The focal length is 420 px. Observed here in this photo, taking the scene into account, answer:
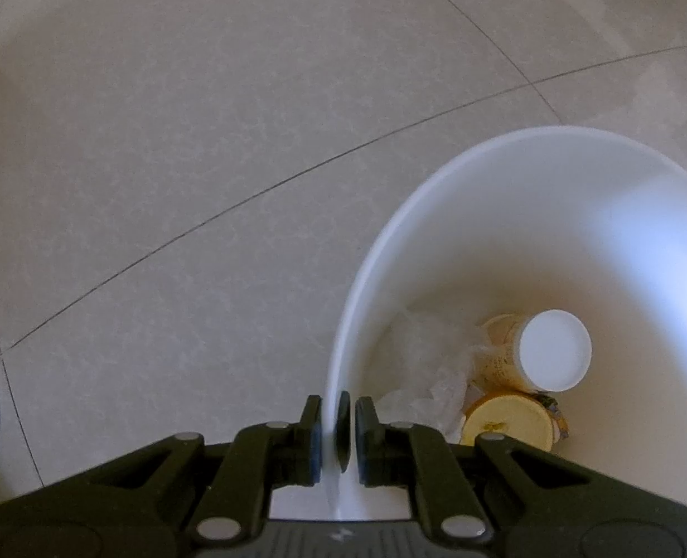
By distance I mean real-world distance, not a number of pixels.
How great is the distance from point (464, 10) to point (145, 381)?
26.13 inches

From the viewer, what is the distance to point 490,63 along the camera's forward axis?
0.50 metres

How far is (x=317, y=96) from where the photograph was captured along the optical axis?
48.3 centimetres

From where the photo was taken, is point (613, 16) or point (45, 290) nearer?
point (45, 290)

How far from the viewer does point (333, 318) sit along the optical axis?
41.4cm

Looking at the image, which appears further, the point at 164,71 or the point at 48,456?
the point at 164,71

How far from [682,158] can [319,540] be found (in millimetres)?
714

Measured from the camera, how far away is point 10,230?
0.45 metres

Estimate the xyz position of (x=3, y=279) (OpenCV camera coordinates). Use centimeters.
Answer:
(-46.1, -1.0, 43.0)

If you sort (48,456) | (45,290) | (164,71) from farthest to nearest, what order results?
(164,71), (45,290), (48,456)

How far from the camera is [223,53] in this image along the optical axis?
0.51 metres

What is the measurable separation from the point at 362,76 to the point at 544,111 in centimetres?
24.2

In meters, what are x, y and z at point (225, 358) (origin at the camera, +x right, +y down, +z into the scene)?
(-0.117, 0.077, 0.404)

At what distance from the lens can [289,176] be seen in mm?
454

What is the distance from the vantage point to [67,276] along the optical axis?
429mm

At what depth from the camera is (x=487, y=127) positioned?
0.47 m

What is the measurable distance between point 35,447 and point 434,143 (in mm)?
601

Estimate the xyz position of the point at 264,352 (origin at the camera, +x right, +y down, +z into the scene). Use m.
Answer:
(-0.077, 0.071, 0.406)

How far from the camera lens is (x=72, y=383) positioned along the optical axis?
0.40m

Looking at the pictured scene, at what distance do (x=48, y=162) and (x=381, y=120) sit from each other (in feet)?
1.51

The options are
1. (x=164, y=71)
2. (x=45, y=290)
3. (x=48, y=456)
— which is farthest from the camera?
(x=164, y=71)

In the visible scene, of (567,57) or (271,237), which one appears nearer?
(271,237)

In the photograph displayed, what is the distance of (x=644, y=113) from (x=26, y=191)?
92.4 centimetres
